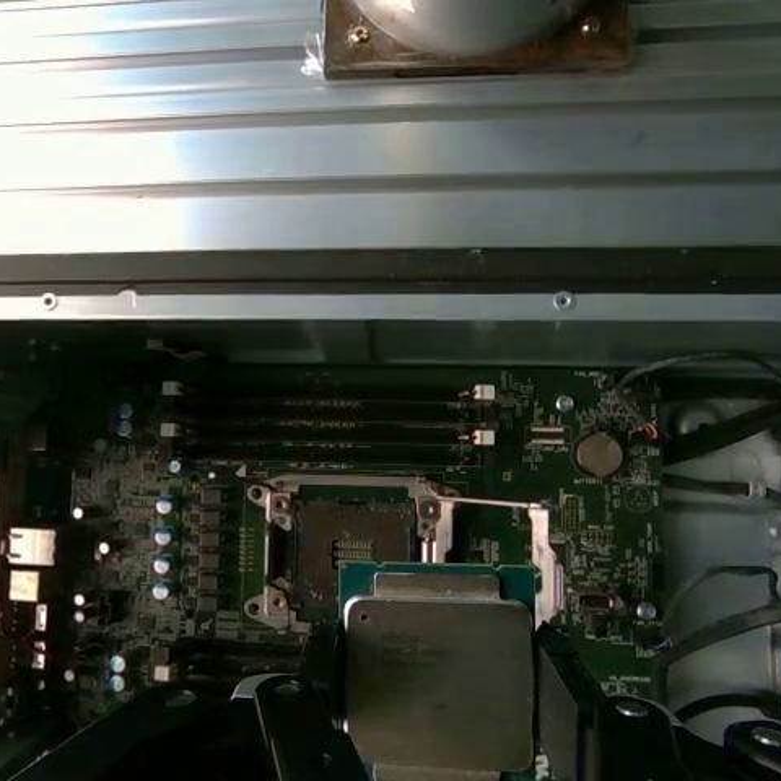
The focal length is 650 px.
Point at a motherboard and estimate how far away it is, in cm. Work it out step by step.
Location: (228, 484)
Edge pixels: (79, 543), (660, 526)
Size in pixels = √((660 - 79)² + (543 - 526)²) = 581 px
Actual size ≈ 27.6 cm
Depth = focal length · actual size / size in pixels = 650 · 27.6 / 581 = 30.9 cm
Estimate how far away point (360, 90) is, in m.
0.340
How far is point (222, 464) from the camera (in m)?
0.317
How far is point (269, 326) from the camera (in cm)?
24.7
